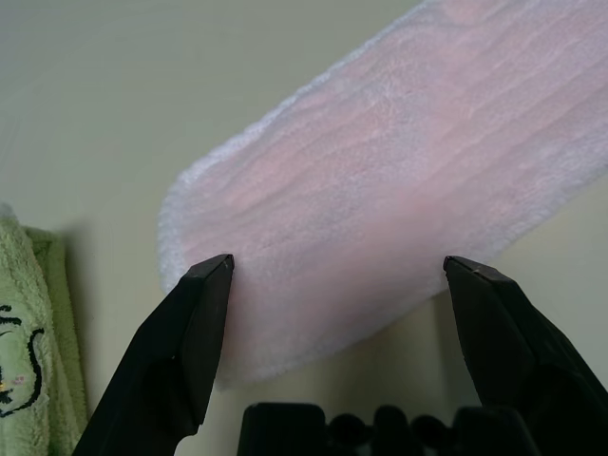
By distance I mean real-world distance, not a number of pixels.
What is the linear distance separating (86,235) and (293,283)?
0.132 meters

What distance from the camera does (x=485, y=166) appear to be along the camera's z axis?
0.146m

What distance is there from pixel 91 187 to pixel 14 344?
10.9 centimetres

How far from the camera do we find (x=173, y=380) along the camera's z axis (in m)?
0.078

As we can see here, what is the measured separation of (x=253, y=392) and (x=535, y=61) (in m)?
0.183

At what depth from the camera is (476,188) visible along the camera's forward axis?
0.471ft

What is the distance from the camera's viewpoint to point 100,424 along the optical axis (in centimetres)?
6.2

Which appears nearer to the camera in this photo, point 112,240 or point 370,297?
point 370,297

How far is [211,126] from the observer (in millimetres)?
216

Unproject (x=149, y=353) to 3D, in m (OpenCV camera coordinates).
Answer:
(-0.032, 0.025, 0.076)

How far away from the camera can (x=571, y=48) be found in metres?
0.161

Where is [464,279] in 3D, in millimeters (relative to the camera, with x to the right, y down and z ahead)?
(45, 14, 107)

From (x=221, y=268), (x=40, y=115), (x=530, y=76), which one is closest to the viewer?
(x=221, y=268)

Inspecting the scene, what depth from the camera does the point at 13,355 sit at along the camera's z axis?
0.139 meters

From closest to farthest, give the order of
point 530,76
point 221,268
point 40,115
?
point 221,268
point 530,76
point 40,115

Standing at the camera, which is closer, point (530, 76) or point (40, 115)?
point (530, 76)

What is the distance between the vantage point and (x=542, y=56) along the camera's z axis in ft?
0.532

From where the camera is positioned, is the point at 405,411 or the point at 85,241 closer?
the point at 405,411

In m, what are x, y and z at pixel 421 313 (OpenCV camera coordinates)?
(0.042, 0.030, 0.137)

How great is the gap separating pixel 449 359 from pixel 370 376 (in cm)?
2.8

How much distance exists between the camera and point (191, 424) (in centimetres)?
8.6

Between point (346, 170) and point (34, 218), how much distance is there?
0.194 m

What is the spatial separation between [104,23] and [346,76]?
0.802 ft
